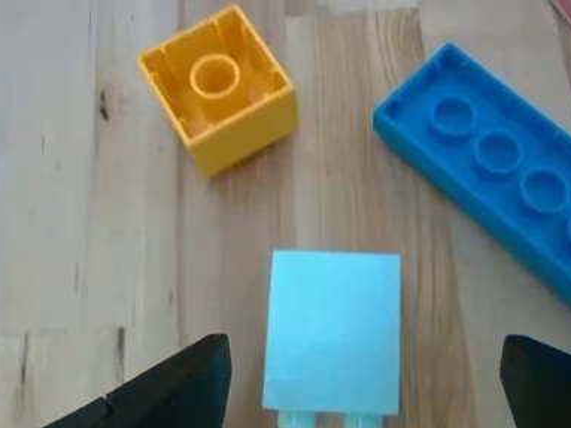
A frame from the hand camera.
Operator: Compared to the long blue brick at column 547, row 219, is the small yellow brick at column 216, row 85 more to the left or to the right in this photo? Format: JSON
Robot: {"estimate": "left"}
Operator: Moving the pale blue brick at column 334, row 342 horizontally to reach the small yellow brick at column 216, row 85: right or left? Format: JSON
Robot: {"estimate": "left"}
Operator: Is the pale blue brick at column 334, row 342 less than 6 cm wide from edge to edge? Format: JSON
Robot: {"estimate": true}
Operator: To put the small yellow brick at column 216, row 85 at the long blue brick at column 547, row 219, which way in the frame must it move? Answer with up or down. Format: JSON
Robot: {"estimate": "down"}
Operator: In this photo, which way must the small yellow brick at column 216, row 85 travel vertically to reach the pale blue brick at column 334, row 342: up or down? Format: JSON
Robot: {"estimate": "down"}
